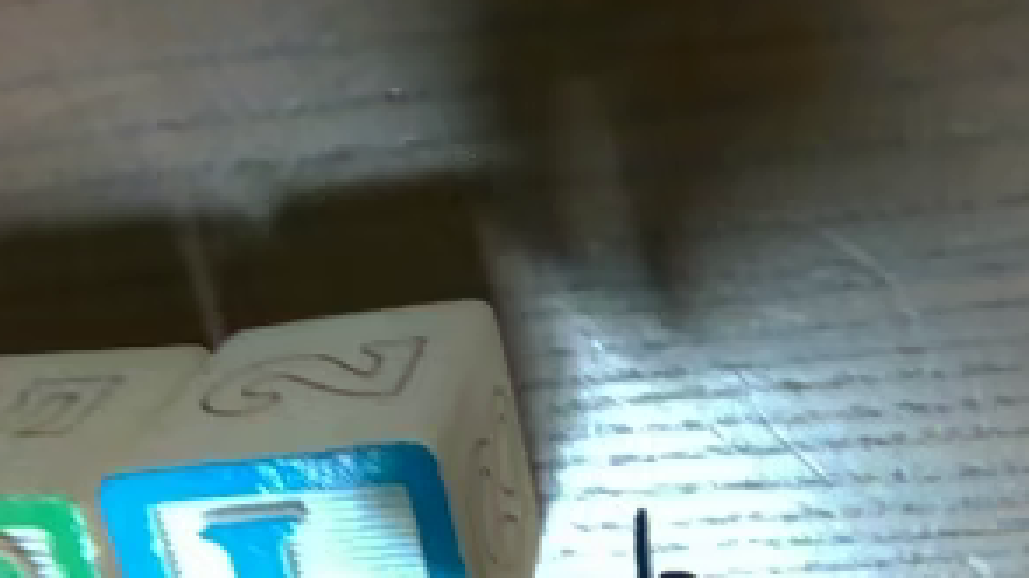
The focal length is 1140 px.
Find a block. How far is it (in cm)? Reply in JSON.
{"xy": [320, 499], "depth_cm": 9.3}
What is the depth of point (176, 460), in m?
0.095
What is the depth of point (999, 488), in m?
0.121
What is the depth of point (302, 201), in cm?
11.7
